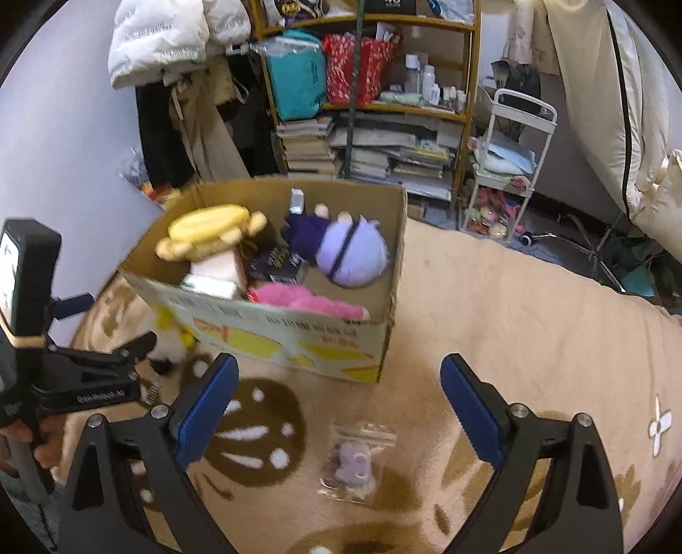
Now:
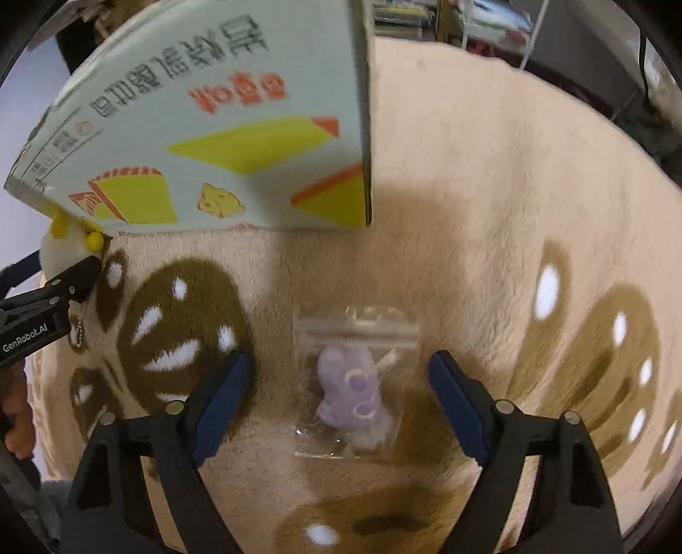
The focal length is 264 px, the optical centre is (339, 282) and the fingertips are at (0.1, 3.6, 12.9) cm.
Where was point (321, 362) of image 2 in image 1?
[342, 447]
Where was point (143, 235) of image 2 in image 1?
[228, 351]
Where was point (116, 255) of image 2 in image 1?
[204, 356]
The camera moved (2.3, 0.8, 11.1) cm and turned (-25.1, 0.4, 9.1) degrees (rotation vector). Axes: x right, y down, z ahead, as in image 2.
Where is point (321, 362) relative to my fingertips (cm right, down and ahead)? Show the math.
Match in image 1: (342, 447)
Lens distortion: too large to triangulate
Depth: about 10.7 cm
Right of the camera = (x - centre x) * depth / focal length = (321 - 339) * 10.7 / 264 = -0.7 cm
Down from the camera = (y - centre y) * depth / focal length = (362 - 282) * 10.7 / 264 = 3.2 cm
Offset = (right, down, depth) - fingertips = (-0.7, 3.2, 10.7) - (0.1, 3.6, 12.9) = (-0.8, -0.4, -2.2) cm
Is that point where the fingertips would close? yes
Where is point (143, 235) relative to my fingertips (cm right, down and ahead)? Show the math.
Match in image 1: (228, 351)
Lens distortion: too large to triangulate
Depth: about 13.6 cm
Right of the camera: about -13.0 cm
Down from the camera: about -3.1 cm
Offset = (right, down, depth) - fingertips = (-13.0, -3.1, 13.6) - (0.1, 3.6, 12.9) = (-13.1, -6.7, 0.7) cm
Is that point where the fingertips would close? no
